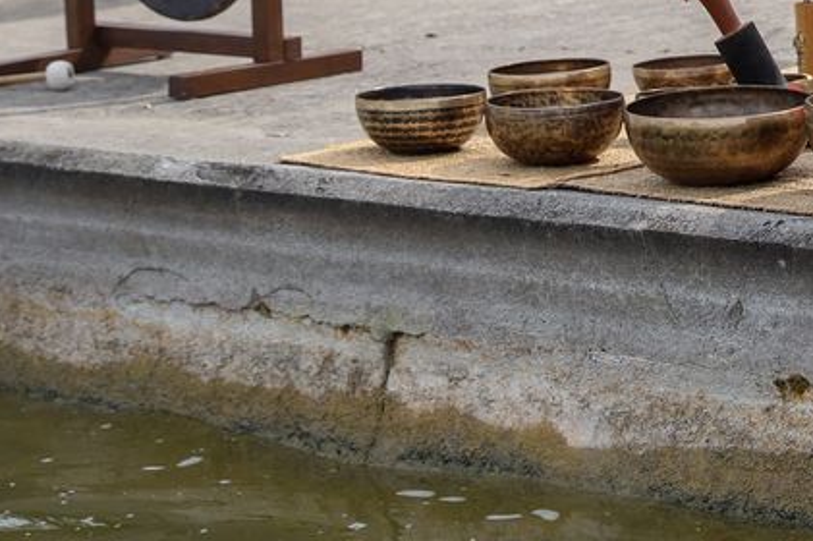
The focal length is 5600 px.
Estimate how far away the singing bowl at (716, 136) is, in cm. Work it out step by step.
Endpoints: (626, 135), (808, 135)
True size ≈ 36.5 cm
Apparent size = 808 - 626 = 182 px
Distance from the camera = focal length * true size / apparent size = 5600 * 36.5 / 182 = 1123.1 cm
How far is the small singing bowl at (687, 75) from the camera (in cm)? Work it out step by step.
Endpoints: (632, 77), (727, 67)
True size ≈ 21.2 cm
Apparent size = sqrt((727 - 632)^2 + (77 - 67)^2) = 96 px
Distance from the camera = focal length * true size / apparent size = 5600 * 21.2 / 96 = 1236.7 cm
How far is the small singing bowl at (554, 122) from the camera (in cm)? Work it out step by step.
Endpoints: (484, 123), (623, 123)
True size ≈ 29.4 cm
Apparent size = 623 - 484 = 139 px
Distance from the camera = focal length * true size / apparent size = 5600 * 29.4 / 139 = 1184.5 cm
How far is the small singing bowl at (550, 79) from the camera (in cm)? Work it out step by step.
Endpoints: (486, 80), (613, 73)
True size ≈ 28.7 cm
Apparent size = sqrt((613 - 486)^2 + (80 - 73)^2) = 127 px
Distance from the camera = focal length * true size / apparent size = 5600 * 28.7 / 127 = 1265.5 cm
